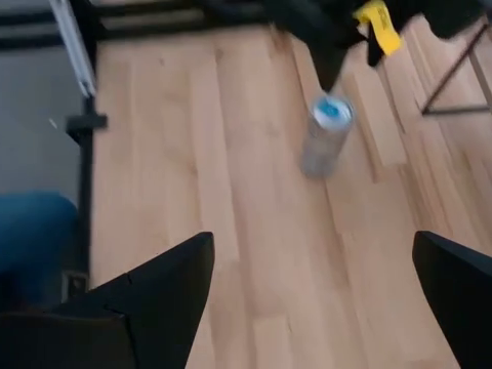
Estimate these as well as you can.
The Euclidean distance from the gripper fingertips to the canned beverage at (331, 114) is 291 millimetres.
